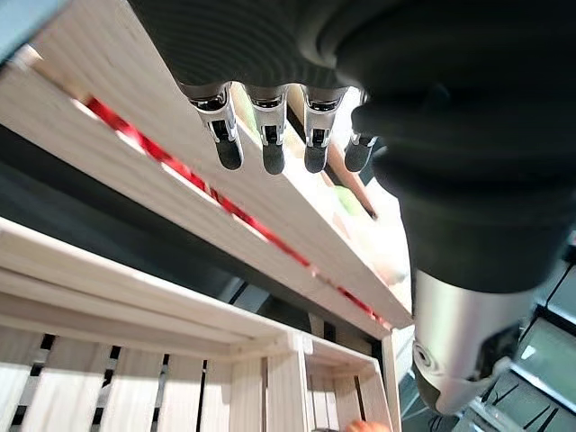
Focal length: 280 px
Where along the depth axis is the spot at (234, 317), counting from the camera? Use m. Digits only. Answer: 0.352
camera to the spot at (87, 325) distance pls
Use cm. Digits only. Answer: 30.7
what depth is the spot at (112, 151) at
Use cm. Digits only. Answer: 22.2
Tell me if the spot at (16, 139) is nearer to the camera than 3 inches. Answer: no
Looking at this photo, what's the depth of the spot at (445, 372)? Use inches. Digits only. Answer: 3.0
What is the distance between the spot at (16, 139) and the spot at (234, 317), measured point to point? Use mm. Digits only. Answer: 261
